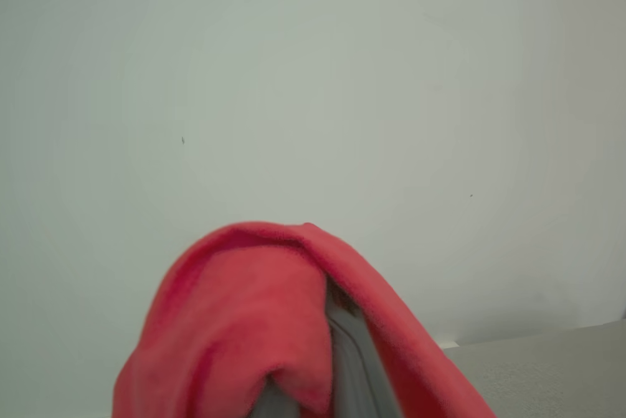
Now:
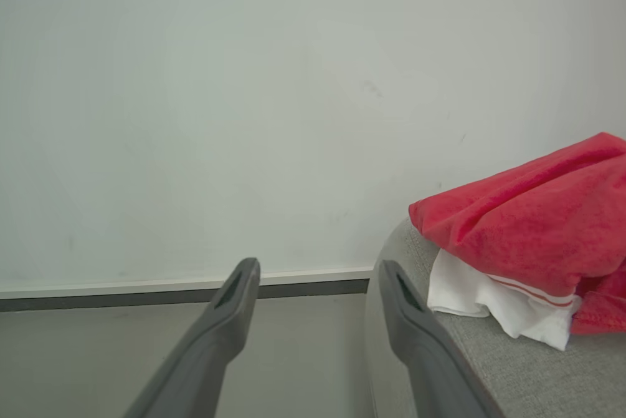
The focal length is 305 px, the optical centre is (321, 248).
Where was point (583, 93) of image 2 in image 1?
[408, 257]
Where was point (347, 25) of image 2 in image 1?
[197, 192]
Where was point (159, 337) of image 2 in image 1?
out of view
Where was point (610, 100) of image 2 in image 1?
[430, 262]
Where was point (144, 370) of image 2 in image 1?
out of view
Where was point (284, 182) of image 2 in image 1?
[126, 325]
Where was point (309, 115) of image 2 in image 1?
[156, 264]
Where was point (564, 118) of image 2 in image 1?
[395, 275]
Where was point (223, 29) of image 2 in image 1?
[60, 181]
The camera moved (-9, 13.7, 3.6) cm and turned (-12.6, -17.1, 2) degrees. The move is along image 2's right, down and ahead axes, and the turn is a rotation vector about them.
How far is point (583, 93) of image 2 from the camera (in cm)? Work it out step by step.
Same point in image 1: (408, 257)
Lens distortion: too large to triangulate
Depth by eye ≈ 47.5 cm
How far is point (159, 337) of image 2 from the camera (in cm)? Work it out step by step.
Same point in image 1: out of view, so can't triangulate
Depth by eye ≈ 64.1 cm
